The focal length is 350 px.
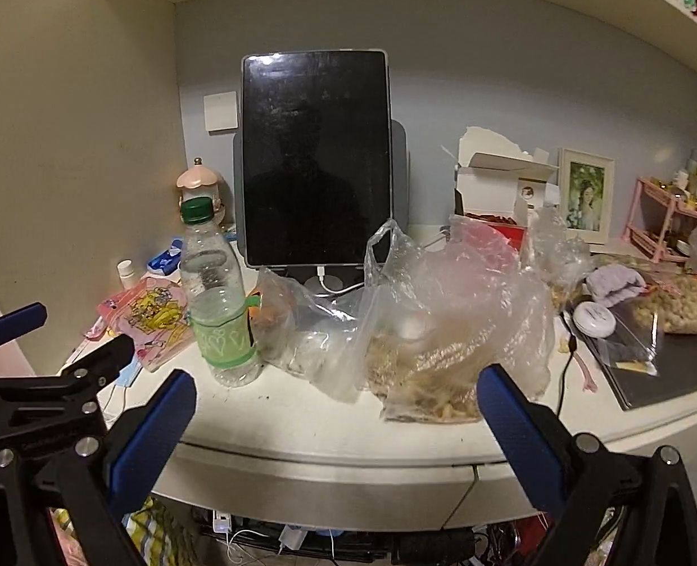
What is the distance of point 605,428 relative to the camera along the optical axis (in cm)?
30.3

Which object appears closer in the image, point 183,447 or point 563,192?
point 183,447

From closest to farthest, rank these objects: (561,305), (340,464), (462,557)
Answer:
(340,464)
(561,305)
(462,557)

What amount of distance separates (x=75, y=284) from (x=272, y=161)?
373 millimetres

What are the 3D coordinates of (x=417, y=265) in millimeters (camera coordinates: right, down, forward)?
(82, -21, 405)

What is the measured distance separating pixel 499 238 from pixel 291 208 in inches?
12.03

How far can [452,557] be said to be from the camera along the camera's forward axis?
615mm

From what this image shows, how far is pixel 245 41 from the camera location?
60.3 cm

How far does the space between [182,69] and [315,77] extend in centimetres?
45.1

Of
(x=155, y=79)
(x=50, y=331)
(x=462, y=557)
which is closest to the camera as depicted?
(x=50, y=331)

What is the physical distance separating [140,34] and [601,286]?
0.96 m

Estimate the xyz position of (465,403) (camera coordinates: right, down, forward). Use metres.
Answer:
(0.122, 0.125, 0.328)

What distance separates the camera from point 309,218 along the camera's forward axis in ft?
1.58

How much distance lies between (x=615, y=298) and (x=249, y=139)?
0.62 metres

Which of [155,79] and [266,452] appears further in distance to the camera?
[155,79]

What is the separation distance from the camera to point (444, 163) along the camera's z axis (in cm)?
73.1

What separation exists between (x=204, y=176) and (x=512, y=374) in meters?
0.71

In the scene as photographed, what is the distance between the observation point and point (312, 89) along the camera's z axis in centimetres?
43.6

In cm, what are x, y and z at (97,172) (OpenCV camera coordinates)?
(-42.7, -18.8, 45.1)

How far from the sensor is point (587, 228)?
0.74 metres

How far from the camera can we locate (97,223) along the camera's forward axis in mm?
467

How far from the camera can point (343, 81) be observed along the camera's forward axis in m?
0.43

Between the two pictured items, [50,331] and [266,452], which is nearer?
[266,452]
